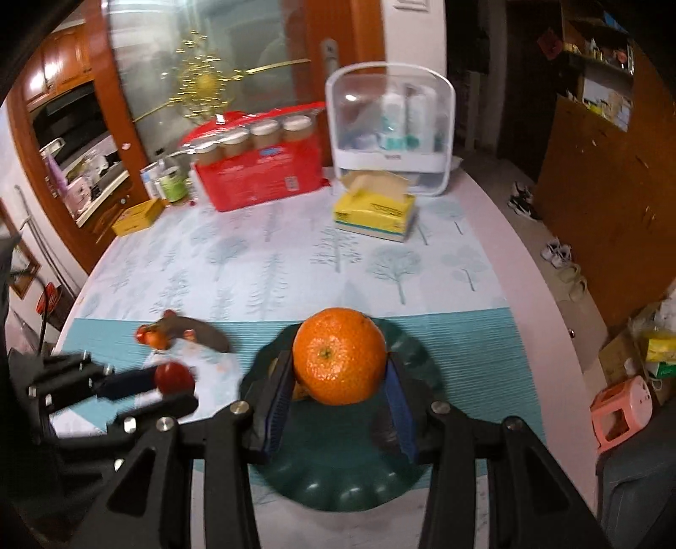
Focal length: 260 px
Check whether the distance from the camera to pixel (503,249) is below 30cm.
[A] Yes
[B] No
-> [B]
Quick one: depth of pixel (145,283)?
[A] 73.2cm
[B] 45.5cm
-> [B]
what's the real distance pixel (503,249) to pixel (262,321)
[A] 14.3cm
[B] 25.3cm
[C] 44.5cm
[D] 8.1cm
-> [C]
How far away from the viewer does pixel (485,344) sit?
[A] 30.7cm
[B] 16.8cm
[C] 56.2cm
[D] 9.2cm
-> [A]
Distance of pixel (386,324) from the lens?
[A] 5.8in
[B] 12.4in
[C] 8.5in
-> [B]
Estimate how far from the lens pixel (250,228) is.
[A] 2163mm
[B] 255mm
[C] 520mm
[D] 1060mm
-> [C]
